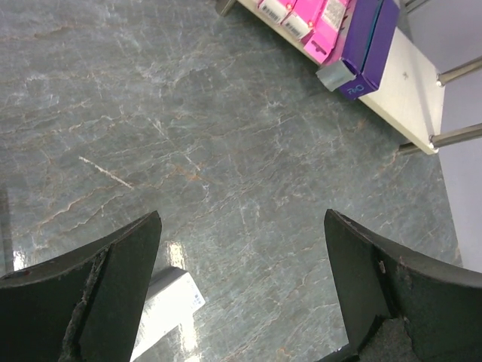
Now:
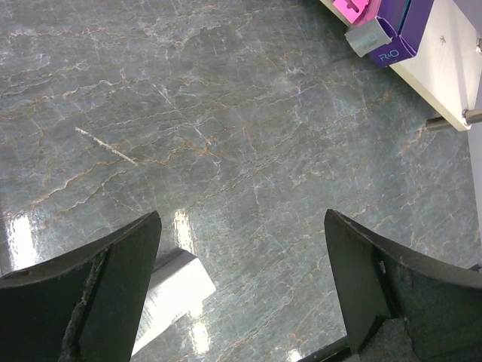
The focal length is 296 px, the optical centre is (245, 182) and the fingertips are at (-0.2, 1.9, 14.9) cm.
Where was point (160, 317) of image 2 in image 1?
[153, 328]
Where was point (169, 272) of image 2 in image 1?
[162, 286]
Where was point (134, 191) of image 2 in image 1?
[130, 213]
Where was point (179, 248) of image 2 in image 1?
[171, 265]
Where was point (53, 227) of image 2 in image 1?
[56, 246]
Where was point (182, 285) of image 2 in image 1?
[174, 298]
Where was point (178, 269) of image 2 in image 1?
[170, 283]
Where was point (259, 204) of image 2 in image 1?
[245, 223]
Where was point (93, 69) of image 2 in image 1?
[96, 106]
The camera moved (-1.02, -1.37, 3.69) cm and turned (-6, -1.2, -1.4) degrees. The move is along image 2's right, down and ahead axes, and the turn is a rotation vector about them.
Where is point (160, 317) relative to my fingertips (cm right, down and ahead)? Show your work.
In image 1: (153, 328)
Lens distortion: small
Without the rotation = (153, 328) rotated by (6, 1.2, 1.4) degrees = (161, 288)
Shift in y = 288 − 317 = -29 px
Pixels from centre = 288 − 182 = 106 px
Depth = (focal length × move down − pixels from centre × move ahead) / shift = (296 × (-1.37) − 106 × 3.69) / (-29) = (-405.52 − 391.14) / (-29) = -796.66 / (-29) = 27.5 cm
Right of the camera = (x − centre x) × depth / focal length = (160 − 245) × 27.5 / 296 = -7.9 cm
Down from the camera = (y − centre y) × depth / focal length = (317 − 182) × 27.5 / 296 = 12.5 cm
Offset = (right, down, depth) − fingertips = (-7.9, 12.5, 27.5) − (-0.2, 1.9, 14.9) = (-7.7, 10.6, 12.6) cm
Between the fingers? no
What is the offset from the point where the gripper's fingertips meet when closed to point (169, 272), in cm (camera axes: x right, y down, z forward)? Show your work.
In image 1: (162, 286)
Lens distortion: small
Without the rotation = (162, 286) rotated by (6, 1.2, 1.4) degrees = (169, 250)
Shift in y = 250 − 272 = -22 px
Pixels from centre = 250 − 182 = 68 px
Depth = (focal length × move down − pixels from centre × move ahead) / shift = (296 × (-1.37) − 68 × 3.69) / (-22) = (-405.52 − 250.92) / (-22) = -656.44 / (-22) = 29.8 cm
Right of the camera ≈ -7.8 cm
Down from the camera ≈ 9.2 cm
Offset = (right, down, depth) − fingertips = (-7.8, 9.2, 29.8) − (-0.2, 1.9, 14.9) = (-7.6, 7.3, 14.9) cm
Between the fingers? no
